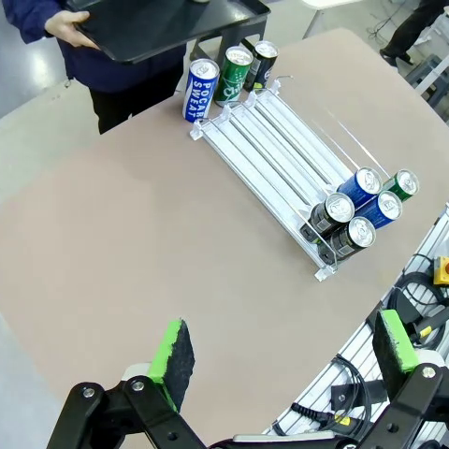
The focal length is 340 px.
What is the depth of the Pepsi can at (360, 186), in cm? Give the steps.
Real size ≈ 4.9 cm
Opposite edges: (352, 176), (371, 198)
Size in the image = √((371 − 352)² + (198 − 176)²) = 29 px
Distance from the camera = focal length × real size / size in the image = 340 × 4.9 / 29 = 57.4 cm
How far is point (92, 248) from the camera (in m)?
0.518
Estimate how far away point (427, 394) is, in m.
0.087
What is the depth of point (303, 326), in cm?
57.8
